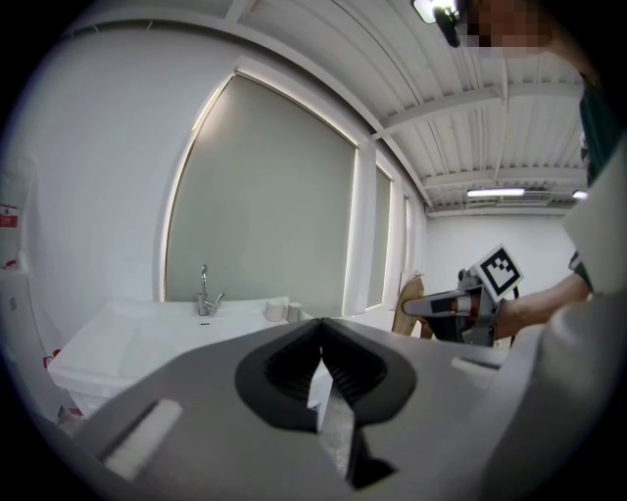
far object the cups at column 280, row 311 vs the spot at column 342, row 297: The spot at column 342, row 297
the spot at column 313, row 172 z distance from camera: 1.22 m
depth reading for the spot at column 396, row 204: 2.15 m
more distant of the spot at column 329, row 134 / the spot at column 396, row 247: The spot at column 396, row 247
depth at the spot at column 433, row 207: 3.20 m
